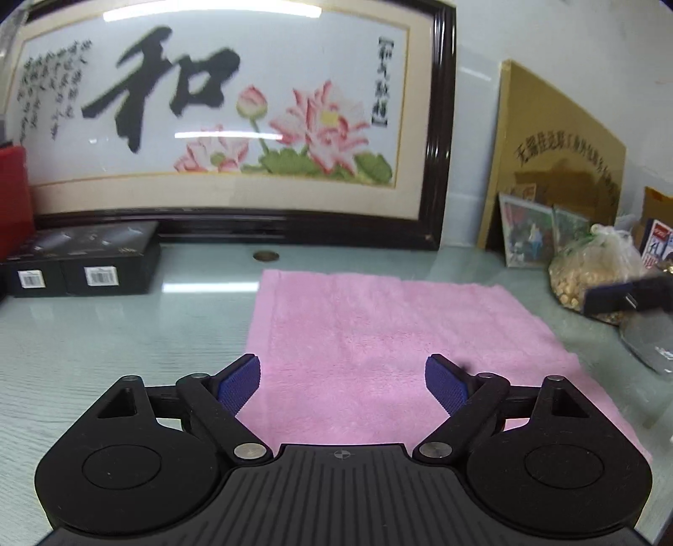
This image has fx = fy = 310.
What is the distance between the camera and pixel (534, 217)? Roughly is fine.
~542 mm
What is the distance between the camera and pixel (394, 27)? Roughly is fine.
~362 mm
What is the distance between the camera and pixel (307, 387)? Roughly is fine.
~209 mm
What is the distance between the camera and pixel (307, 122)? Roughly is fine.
~387 mm
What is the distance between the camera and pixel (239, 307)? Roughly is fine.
~290 mm
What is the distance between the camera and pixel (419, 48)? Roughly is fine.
~383 mm
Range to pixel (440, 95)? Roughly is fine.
~410 mm
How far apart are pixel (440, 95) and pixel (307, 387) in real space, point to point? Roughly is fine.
~455 mm
